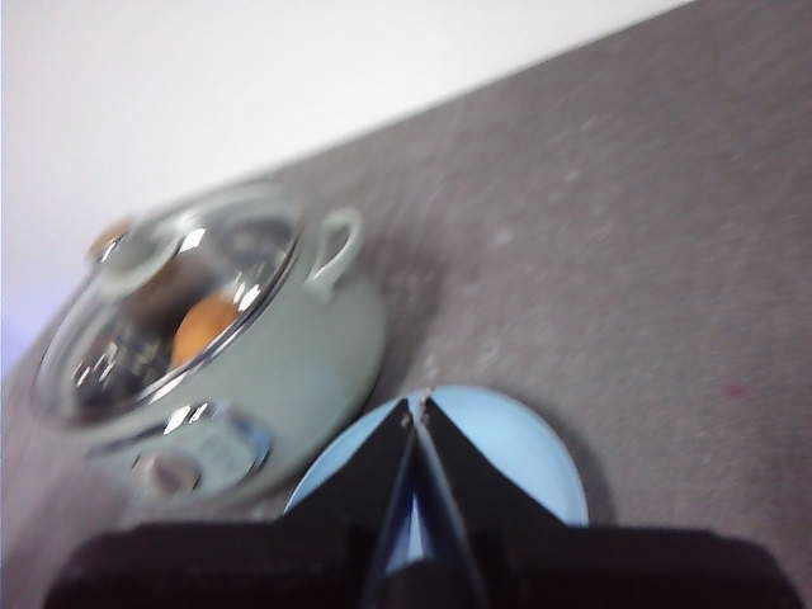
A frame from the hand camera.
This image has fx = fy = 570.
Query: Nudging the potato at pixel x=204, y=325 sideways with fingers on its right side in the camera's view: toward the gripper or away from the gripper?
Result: away from the gripper
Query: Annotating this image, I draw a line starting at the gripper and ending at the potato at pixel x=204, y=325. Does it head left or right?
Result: left
